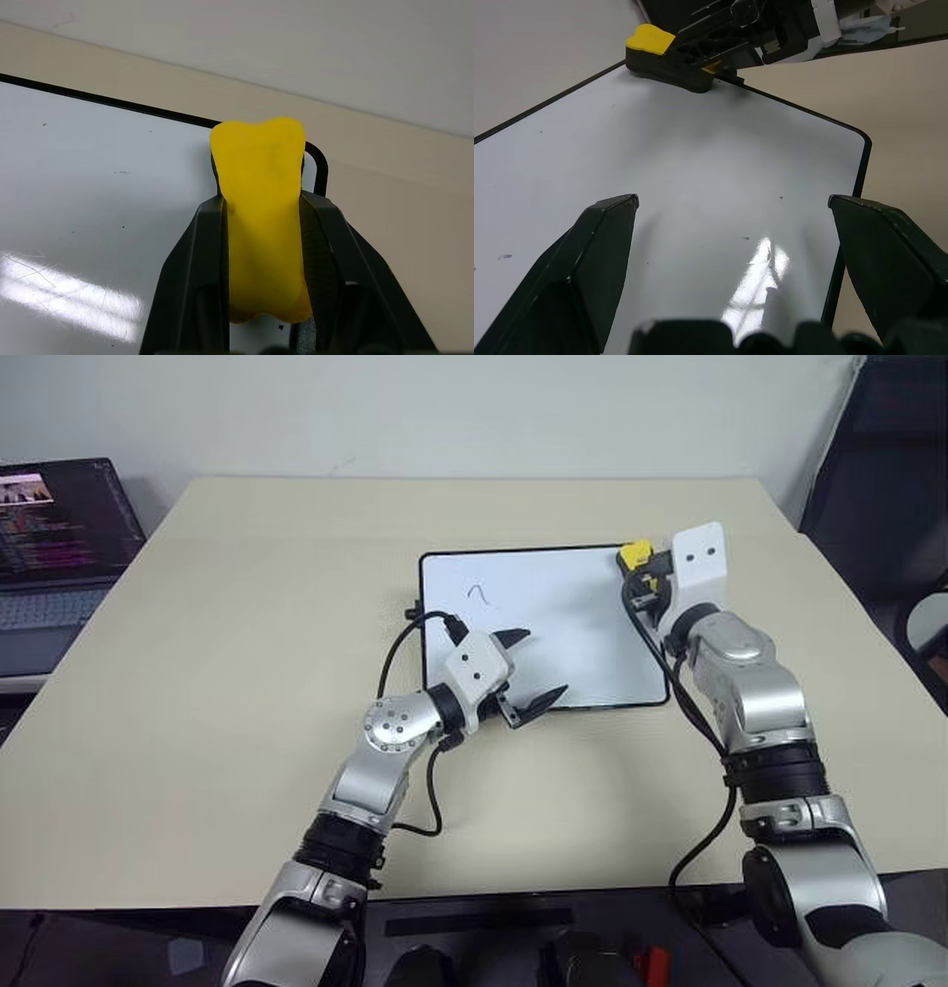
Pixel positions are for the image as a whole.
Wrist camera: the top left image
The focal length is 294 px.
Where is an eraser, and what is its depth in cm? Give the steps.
Pixel: (263, 215)
Edges: (257, 123), (265, 314)
Size in the image = √((265 − 257)² + (314 − 123)²) = 191 px
Physical size ≈ 6.7 cm
Depth = focal length × physical size ÷ size in the image = 294 × 6.7 ÷ 191 = 10.3 cm
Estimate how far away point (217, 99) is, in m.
0.180
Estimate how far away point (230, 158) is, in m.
0.105
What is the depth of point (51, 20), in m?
0.207
